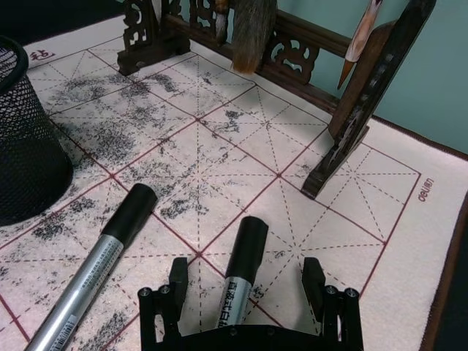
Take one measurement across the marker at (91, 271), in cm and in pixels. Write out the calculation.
Physical size ≈ 1.5 cm
Edges: (82, 265), (104, 280)
Size in pixels = √((104 − 82)² + (280 − 265)²) = 27 px
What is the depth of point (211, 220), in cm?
21.5
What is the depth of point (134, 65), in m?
0.330
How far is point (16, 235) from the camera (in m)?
0.193
